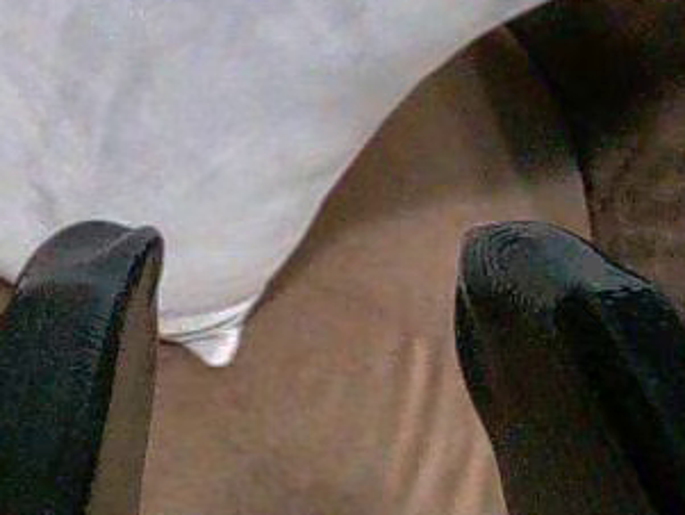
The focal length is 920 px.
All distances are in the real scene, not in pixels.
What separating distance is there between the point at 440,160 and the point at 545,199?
0.068 metres

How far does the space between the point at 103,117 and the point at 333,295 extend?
204 millimetres

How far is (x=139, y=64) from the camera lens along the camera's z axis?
287 millimetres

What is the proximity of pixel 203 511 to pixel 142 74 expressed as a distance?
23.3 centimetres

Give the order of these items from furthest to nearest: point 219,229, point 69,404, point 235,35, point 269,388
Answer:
1. point 269,388
2. point 219,229
3. point 235,35
4. point 69,404

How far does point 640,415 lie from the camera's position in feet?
0.224

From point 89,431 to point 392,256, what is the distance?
439 millimetres

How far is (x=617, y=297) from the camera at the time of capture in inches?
3.10

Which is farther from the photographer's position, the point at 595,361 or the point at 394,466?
the point at 394,466

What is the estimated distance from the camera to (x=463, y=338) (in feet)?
0.365

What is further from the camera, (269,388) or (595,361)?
(269,388)

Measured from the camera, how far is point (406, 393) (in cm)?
47.5

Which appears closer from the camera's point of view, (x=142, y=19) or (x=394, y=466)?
(x=142, y=19)

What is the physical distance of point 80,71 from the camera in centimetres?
29.3

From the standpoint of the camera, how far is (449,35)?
0.927 feet

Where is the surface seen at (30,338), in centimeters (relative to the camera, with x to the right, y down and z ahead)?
(-2.4, 0.6, 7.0)

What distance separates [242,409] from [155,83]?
20.4 cm

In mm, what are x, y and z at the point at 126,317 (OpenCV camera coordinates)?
(-18, 5, 76)

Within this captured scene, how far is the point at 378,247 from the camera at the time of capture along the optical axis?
1.642ft

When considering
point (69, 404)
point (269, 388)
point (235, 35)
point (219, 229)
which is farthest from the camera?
point (269, 388)

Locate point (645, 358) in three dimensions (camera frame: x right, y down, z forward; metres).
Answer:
(0.022, 0.007, 0.072)

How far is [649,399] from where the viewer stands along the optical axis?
69mm
